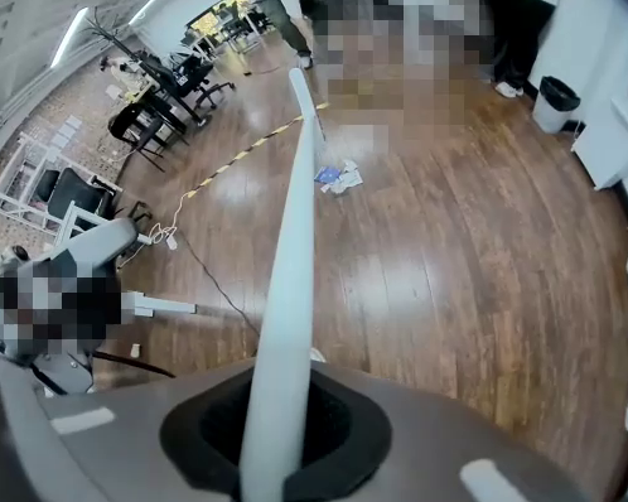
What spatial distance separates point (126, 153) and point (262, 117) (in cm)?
396.6

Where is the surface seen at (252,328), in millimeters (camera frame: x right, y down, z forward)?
(-290, 376, 843)

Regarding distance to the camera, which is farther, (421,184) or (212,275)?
(212,275)

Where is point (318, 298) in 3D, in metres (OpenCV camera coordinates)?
(0.021, 0.202, 0.805)

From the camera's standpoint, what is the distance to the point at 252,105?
1.52 meters

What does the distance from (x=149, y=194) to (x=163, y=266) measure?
3.934ft

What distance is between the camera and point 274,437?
57mm

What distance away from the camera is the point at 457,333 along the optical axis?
1.999 feet

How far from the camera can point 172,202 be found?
143.3 cm

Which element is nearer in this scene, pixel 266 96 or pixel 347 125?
pixel 347 125

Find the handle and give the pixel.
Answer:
(286, 322)

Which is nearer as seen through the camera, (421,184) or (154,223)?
(421,184)

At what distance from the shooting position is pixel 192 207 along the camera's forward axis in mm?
1293

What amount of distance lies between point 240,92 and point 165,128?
1.51 meters

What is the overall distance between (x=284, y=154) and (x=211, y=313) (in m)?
1.07

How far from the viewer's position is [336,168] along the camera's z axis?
99.2cm

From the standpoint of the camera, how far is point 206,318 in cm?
93.7

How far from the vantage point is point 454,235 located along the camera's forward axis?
28.42 inches
